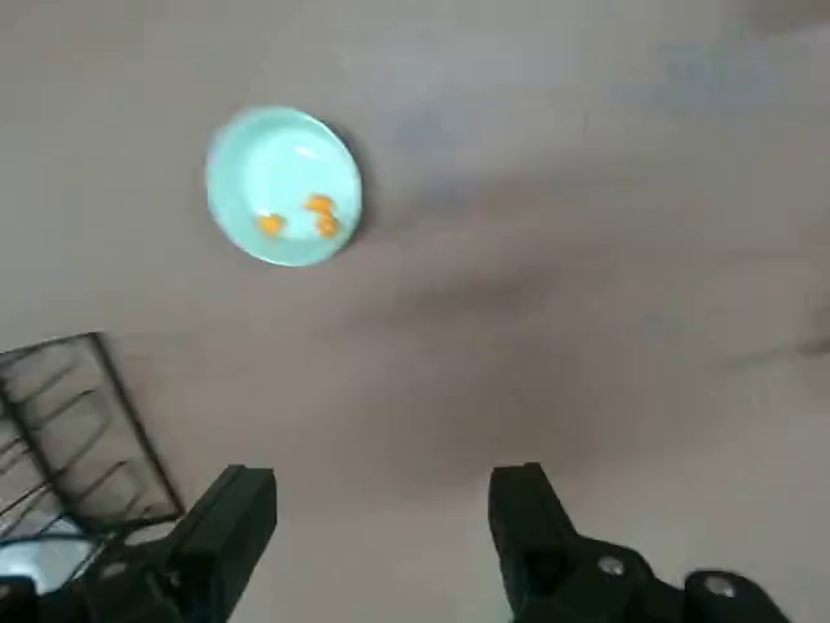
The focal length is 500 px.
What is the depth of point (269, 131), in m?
0.403
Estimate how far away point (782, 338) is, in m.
0.455
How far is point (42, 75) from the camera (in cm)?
41.4
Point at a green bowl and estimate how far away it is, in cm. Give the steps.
Position in the image: (275, 156)
Endpoints: (284, 108), (284, 265)
Span in the image = 265 - 108 = 157 px
Physical span ≈ 12.3 cm
Distance = focal length × physical span / span in the image = 500 × 12.3 / 157 = 39.2 cm
